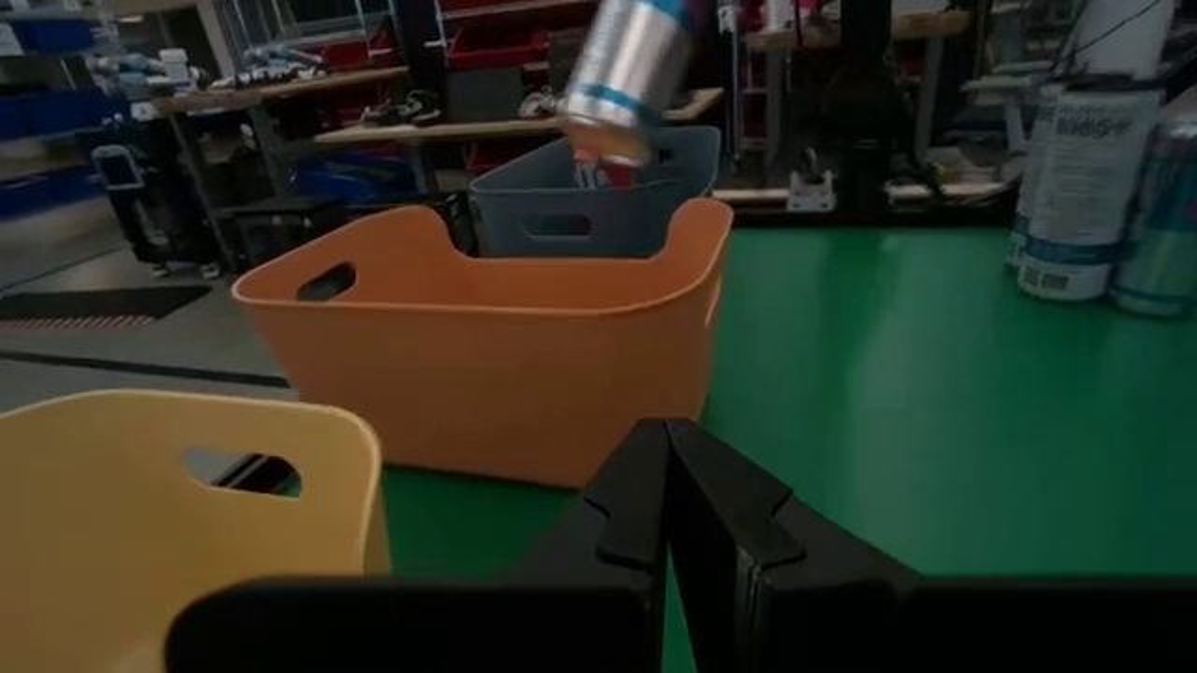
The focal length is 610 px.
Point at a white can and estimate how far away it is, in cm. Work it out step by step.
Pixel: (1108, 113)
Edge pixels: (1059, 300), (1114, 82)
Apparent span = √((1114 - 1059)² + (300 - 82)²) = 225 px
Physical span ≈ 15.1 cm
Depth = focal length · physical span / apparent span = 610 · 15.1 / 225 = 40.9 cm
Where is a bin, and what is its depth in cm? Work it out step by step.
Pixel: (500, 361)
Edge pixels: (273, 354), (711, 340)
Apparent span = √((711 - 273)² + (354 - 340)²) = 438 px
Physical span ≈ 24.0 cm
Depth = focal length · physical span / apparent span = 610 · 24.0 / 438 = 33.4 cm
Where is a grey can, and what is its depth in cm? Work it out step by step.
Pixel: (1153, 290)
Edge pixels: (1153, 139), (1153, 315)
Apparent span = 315 - 139 = 176 px
Physical span ≈ 12.1 cm
Depth = focal length · physical span / apparent span = 610 · 12.1 / 176 = 41.9 cm
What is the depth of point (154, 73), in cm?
307.7
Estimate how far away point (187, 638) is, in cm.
3.6
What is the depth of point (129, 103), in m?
3.044
